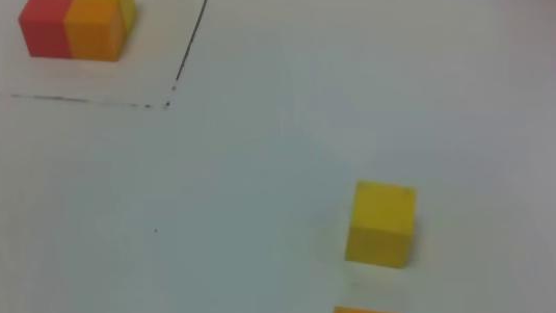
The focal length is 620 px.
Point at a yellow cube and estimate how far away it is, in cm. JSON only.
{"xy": [382, 217], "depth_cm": 41.1}
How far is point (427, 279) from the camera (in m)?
0.423
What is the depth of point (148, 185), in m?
0.489
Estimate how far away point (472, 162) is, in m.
0.490
